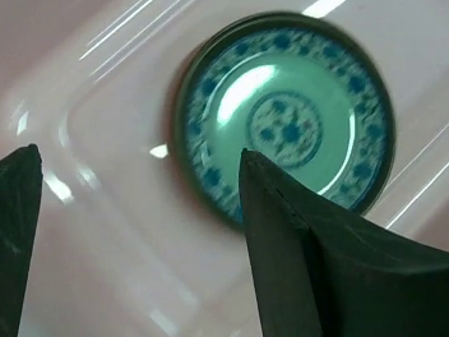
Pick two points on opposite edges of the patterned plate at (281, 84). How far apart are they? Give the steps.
True size ≈ 15.0 cm
Opposite edges: (174, 129), (389, 104)
Size in the image = √((389 − 174)² + (129 − 104)²) = 216 px
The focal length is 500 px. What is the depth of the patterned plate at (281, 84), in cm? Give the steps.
Distance = focal length × true size / size in the image = 500 × 15.0 / 216 = 34.7 cm
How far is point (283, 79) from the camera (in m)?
0.343
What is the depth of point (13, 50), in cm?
28.8
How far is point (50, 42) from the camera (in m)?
0.326
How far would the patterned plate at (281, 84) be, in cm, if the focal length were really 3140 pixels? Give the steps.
Distance = focal length × true size / size in the image = 3140 × 15.0 / 216 = 218.1 cm
